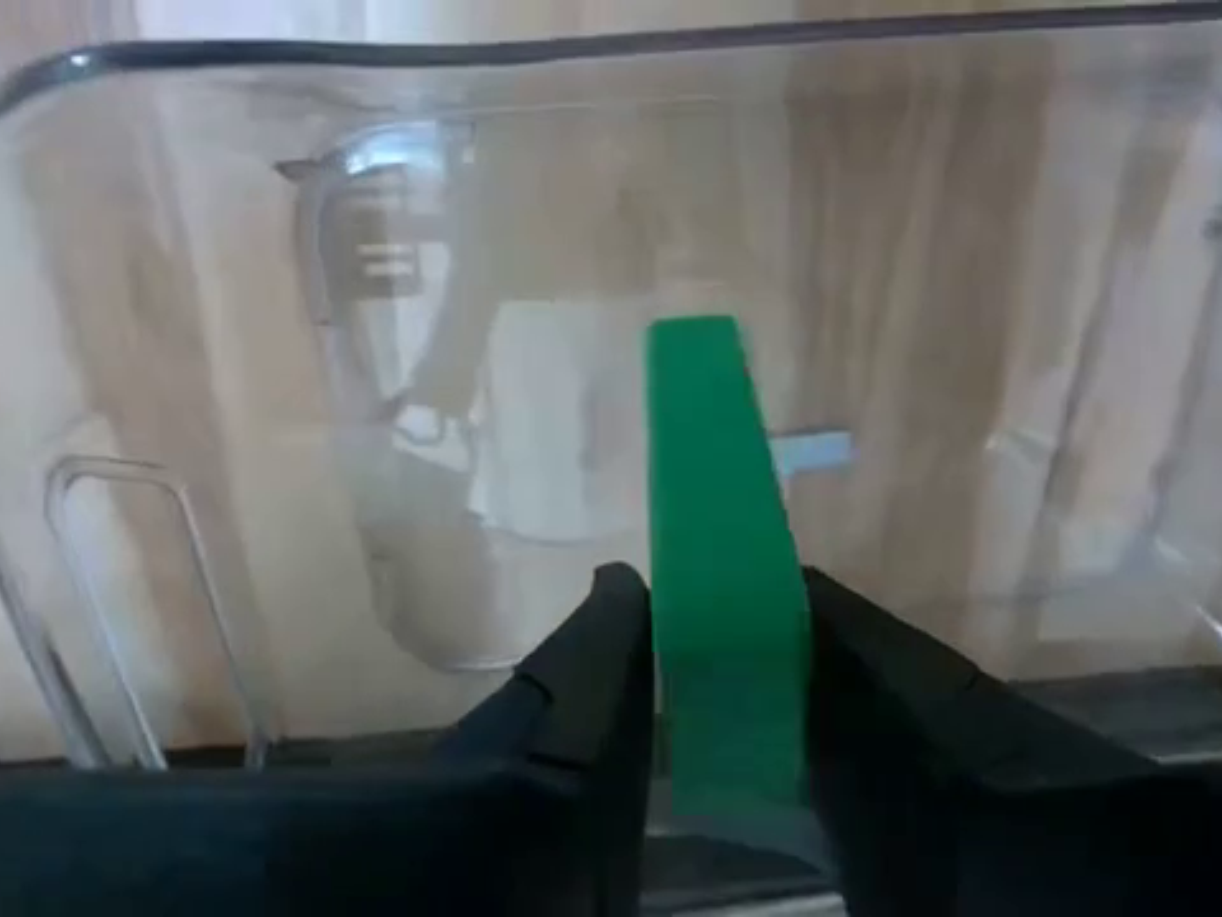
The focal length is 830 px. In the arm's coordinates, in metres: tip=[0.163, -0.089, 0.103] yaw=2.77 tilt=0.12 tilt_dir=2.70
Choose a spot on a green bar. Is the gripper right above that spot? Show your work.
Green bar: pixel (724, 551)
Spot straight below the gripper: (715, 611)
Offset right in the image ≈ -0.001 m
Offset up in the image ≈ 0.014 m
Image right, in the arm's axes = (cos(yaw), sin(yaw)) = (cos(2.77), sin(2.77)) = (-0.932, 0.363)
Image up, in the arm's axes = (-sin(yaw), cos(yaw)) = (-0.363, -0.932)
Move = offset right × image right + offset up × image up = -0.001 × (-0.932, 0.363) + 0.014 × (-0.363, -0.932) = (-0.004, -0.013) m
New position = tip + move = (0.163, -0.089) + (-0.004, -0.013) = (0.159, -0.102) m
Distance to move = √((-0.004)² + (-0.013)²) = 0.014 m
Lined up (within 0.02 m)? 0.014 < 0.02, so yes
